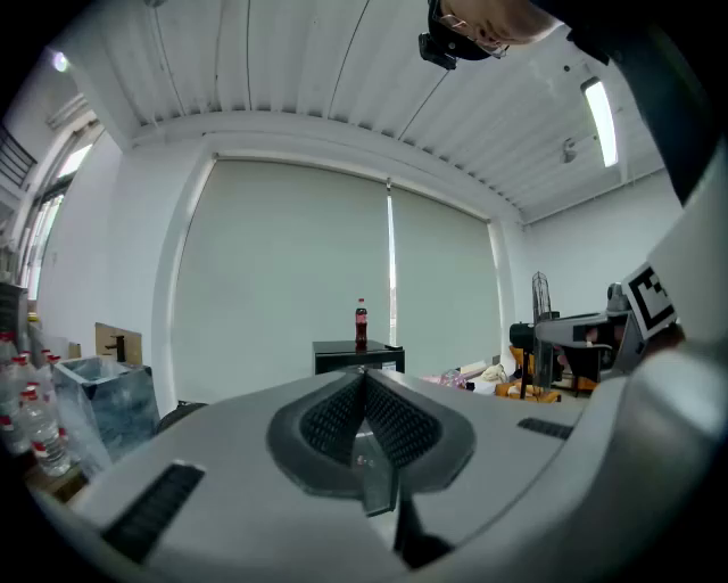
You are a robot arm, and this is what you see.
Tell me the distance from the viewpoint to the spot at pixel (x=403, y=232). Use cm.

about 156 centimetres

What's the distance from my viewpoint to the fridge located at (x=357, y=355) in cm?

about 63 centimetres

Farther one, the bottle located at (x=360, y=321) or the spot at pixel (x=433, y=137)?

the spot at pixel (x=433, y=137)

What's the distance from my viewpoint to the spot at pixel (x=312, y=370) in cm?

about 111 centimetres

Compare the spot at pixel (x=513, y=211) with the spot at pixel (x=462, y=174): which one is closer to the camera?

the spot at pixel (x=462, y=174)

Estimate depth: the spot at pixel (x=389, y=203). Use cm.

about 156 centimetres

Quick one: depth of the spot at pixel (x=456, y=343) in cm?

about 159 centimetres

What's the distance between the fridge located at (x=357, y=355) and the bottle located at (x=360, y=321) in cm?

about 22 centimetres

